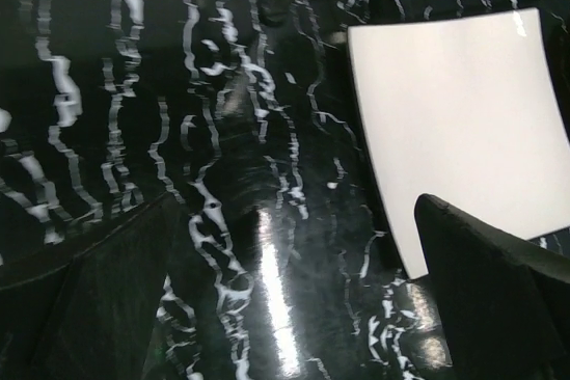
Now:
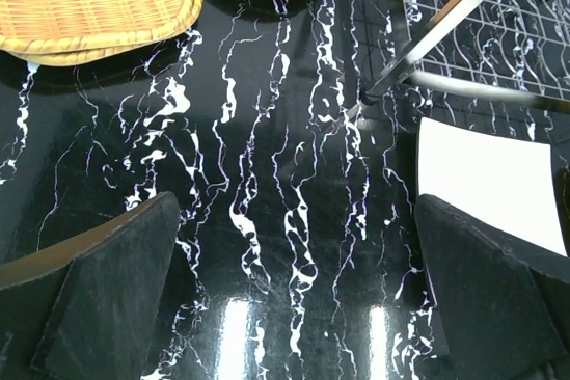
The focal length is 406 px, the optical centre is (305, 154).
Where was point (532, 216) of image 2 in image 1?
[523, 114]
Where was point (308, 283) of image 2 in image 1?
[245, 299]
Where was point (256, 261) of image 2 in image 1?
[168, 295]
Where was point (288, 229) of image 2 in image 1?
[199, 241]
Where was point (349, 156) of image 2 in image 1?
[261, 112]
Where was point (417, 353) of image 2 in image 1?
[401, 330]
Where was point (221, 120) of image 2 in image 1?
[61, 124]
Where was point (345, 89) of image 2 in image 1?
[236, 17]
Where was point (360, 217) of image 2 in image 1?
[295, 191]
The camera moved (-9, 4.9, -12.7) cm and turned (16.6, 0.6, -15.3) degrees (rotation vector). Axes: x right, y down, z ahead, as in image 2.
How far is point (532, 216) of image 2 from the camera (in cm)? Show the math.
Same point in image 1: (523, 114)
Lens distortion: small
With the camera's turn undone = (523, 114) rotated by (-16.6, -0.6, 15.3) degrees = (512, 292)
Disparity in y = 292 - 216 = 76 px
Pixels from centre = 292 - 154 = 138 px
Depth = (focal length * move down - pixels from centre * move ahead) / disparity = (406 * 4.9 - 138 * (-12.7)) / 76 = (1989.4 - (-1752.6)) / 76 = 3742 / 76 = 49.2 cm
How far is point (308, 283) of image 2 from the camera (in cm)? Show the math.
Same point in image 1: (245, 299)
Lens distortion: small
With the camera's turn undone = (245, 299) rotated by (-16.6, -0.6, 15.3) degrees = (171, 424)
Disparity in y = 424 - 283 = 141 px
Pixels from centre = 424 - 154 = 270 px
Depth = (focal length * move down - pixels from centre * move ahead) / disparity = (406 * 4.9 - 270 * (-12.7)) / 141 = (1989.4 - (-3429)) / 141 = 5418.4 / 141 = 38.4 cm
